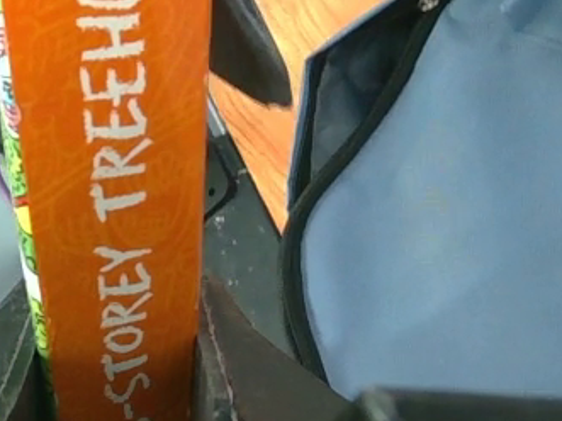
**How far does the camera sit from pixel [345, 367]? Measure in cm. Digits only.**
30.0

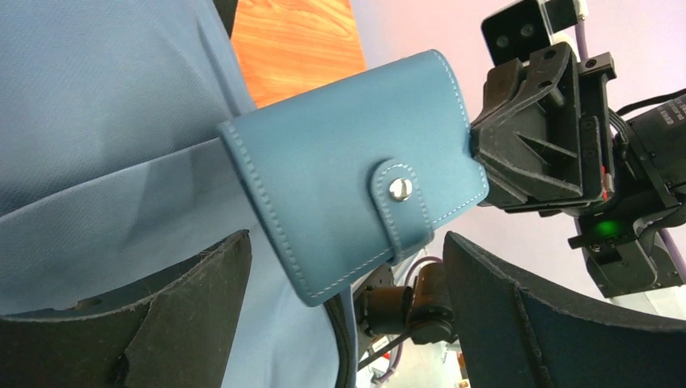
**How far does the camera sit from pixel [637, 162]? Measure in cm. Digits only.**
24.8

